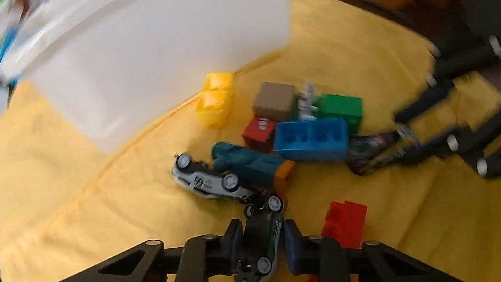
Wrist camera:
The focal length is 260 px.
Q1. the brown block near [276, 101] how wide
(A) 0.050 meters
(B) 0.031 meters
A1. B

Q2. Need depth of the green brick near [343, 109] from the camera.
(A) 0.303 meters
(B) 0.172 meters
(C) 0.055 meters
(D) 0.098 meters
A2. B

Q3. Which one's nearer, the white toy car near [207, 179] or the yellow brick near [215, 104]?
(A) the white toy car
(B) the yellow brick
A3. A

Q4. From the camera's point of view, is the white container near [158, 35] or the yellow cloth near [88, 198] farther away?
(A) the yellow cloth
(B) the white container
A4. A

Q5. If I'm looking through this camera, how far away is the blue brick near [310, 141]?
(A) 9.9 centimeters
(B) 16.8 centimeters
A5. B

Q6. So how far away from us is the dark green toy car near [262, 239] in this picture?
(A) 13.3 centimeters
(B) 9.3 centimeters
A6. A

